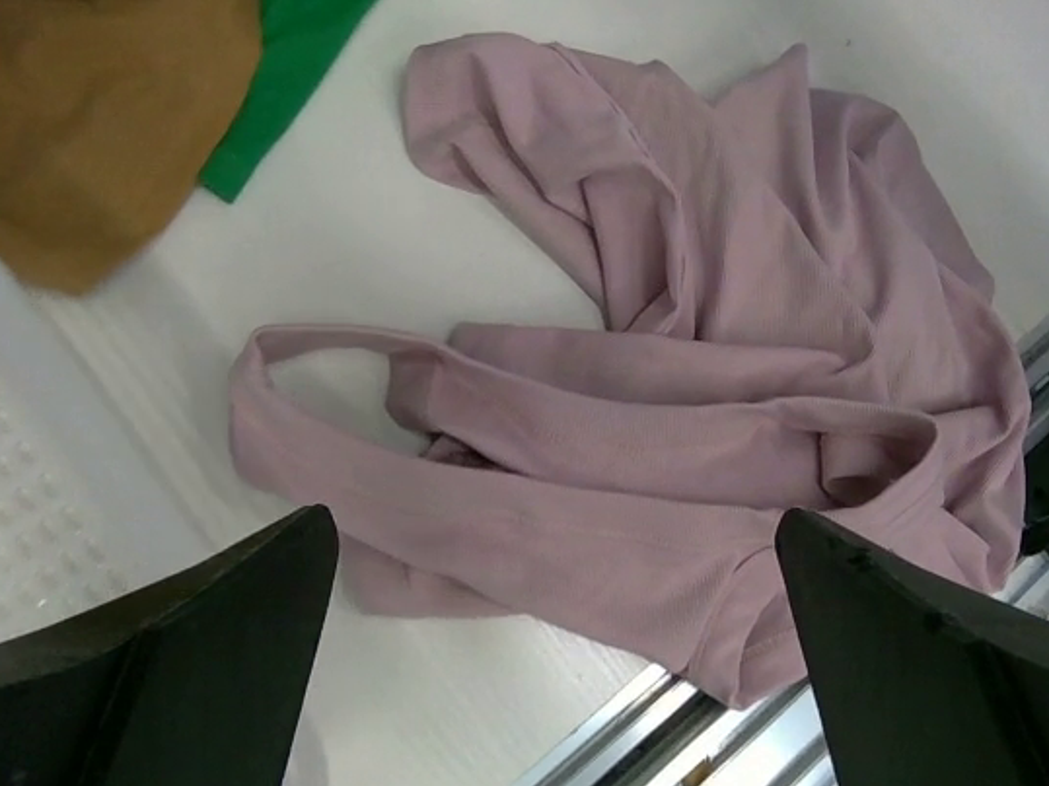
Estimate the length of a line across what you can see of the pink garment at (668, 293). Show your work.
Real span ≈ 26.3 cm
Edge pixels: (581, 631), (720, 98)
Span in the image = √((720 − 581)² + (631 − 98)²) = 551 px
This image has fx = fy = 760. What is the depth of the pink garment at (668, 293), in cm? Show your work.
Depth = focal length × real span ÷ span in the image = 760 × 26.3 ÷ 551 = 36.3 cm
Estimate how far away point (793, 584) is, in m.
0.150
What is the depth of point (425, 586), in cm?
32.4
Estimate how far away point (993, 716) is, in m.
0.079
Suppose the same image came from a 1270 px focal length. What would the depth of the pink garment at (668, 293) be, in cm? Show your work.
Depth = focal length × real span ÷ span in the image = 1270 × 26.3 ÷ 551 = 60.6 cm
